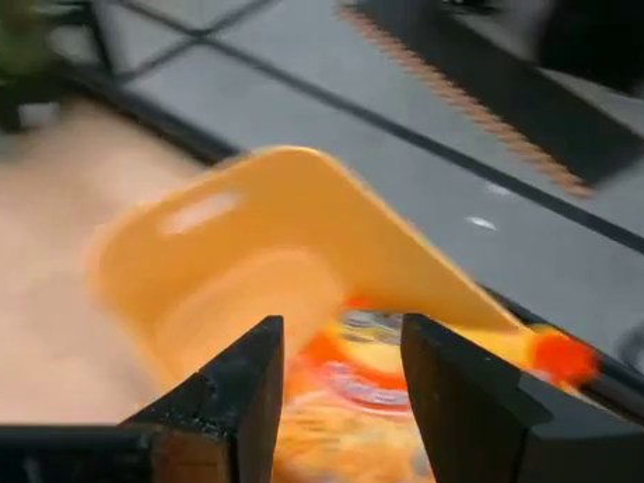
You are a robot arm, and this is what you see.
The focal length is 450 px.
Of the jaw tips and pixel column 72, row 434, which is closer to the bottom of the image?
pixel column 72, row 434
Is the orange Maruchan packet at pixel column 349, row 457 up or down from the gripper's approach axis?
down
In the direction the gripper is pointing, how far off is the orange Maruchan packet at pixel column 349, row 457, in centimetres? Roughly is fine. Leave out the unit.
4
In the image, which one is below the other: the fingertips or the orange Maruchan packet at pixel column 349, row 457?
the orange Maruchan packet at pixel column 349, row 457
